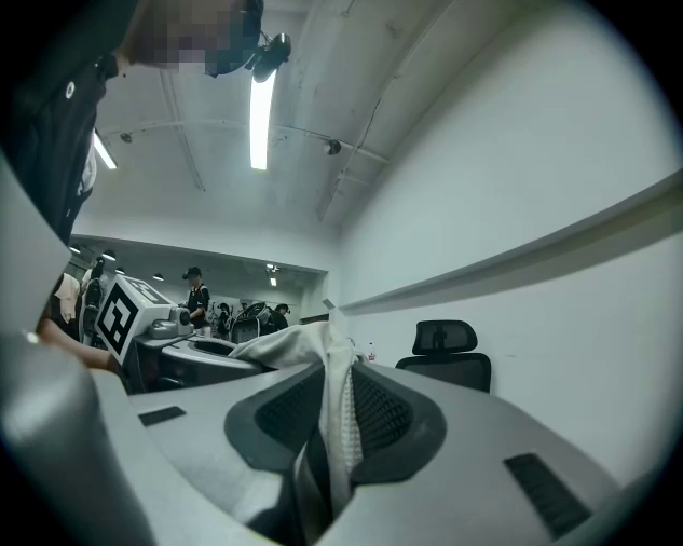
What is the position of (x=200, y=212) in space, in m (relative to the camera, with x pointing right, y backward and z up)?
(-2.688, -2.424, 1.163)

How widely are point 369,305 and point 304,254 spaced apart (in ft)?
5.131

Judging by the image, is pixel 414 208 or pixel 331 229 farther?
pixel 331 229

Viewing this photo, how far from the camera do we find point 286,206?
305.5 centimetres

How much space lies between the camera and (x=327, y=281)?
295.2cm

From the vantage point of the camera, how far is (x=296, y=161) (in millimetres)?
2110

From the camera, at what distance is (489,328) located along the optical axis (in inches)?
28.05

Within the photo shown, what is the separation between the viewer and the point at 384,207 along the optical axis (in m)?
1.827

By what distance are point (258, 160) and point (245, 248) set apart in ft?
4.952

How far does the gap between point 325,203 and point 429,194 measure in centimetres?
214.5

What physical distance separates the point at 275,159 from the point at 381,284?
2.327m

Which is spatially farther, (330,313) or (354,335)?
(330,313)

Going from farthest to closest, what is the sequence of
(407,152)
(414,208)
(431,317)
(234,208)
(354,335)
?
(234,208)
(354,335)
(407,152)
(414,208)
(431,317)

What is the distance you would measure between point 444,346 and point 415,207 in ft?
3.722

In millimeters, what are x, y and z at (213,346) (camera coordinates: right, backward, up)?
(-160, -162, -92)

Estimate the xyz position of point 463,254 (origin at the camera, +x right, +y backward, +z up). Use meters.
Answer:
(0.728, -0.836, 0.114)

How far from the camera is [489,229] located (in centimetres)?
68.9

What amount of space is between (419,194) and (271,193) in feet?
8.384

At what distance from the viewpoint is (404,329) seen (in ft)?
4.641

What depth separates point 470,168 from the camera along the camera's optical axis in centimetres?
80.0

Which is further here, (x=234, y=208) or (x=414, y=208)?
(x=234, y=208)

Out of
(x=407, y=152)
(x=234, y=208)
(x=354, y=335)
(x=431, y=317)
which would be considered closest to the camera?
(x=431, y=317)

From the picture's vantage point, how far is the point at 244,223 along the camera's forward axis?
8.821 ft
